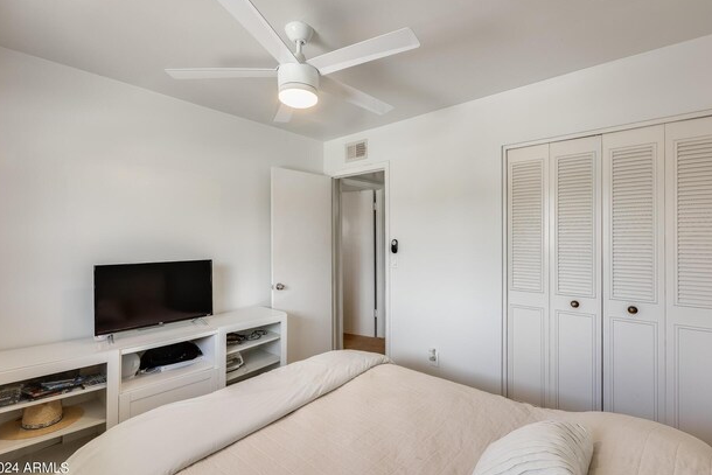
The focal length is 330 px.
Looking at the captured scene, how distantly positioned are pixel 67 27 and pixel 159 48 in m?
0.40

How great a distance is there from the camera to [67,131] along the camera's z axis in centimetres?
205

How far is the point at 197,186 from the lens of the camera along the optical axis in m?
2.63

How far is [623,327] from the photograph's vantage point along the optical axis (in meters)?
1.97

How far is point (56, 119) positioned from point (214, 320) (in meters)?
1.58

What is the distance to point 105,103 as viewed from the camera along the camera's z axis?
7.19ft

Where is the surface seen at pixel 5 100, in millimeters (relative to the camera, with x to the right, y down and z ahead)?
(-1937, -754, 1862)

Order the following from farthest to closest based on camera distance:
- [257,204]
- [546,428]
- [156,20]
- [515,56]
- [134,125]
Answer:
[257,204] > [134,125] > [515,56] > [156,20] > [546,428]

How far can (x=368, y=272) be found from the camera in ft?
14.6

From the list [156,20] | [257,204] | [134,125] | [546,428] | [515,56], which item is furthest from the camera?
[257,204]

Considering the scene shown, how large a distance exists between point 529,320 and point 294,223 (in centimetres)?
212

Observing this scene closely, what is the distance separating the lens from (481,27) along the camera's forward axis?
1669 mm

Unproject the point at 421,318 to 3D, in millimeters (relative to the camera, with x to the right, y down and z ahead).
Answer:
(575, 701, 2858)

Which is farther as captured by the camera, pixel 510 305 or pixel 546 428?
pixel 510 305

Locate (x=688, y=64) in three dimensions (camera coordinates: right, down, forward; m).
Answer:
(1.81, -0.94, 1.78)

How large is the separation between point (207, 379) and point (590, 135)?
2.96 m

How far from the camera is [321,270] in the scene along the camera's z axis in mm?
3367

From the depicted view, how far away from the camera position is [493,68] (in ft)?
6.79

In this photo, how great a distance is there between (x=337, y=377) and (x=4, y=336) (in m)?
1.85

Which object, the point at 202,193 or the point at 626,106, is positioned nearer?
the point at 626,106

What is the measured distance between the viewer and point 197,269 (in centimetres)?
244

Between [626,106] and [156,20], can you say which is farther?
[626,106]

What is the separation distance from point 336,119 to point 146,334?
7.20 feet
